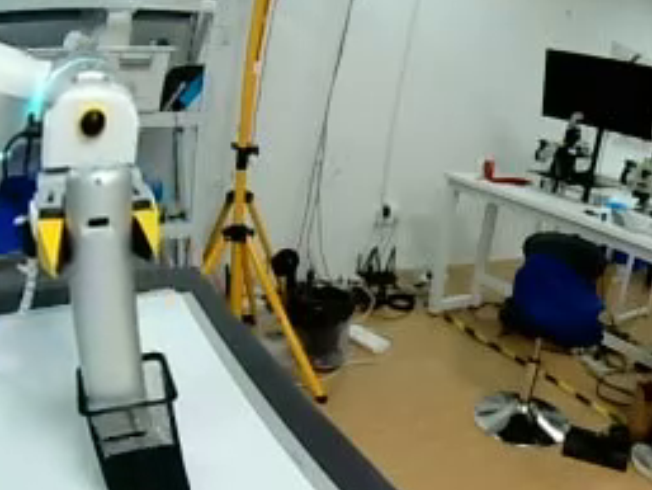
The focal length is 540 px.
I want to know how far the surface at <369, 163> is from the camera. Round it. 10 ft
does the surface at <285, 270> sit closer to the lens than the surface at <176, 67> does no
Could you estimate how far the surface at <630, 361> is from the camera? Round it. 8 ft
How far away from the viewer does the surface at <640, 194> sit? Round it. 8 ft
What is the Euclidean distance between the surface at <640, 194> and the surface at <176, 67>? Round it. 7 ft
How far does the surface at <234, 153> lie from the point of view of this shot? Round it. 9 ft
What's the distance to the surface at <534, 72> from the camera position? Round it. 11 ft
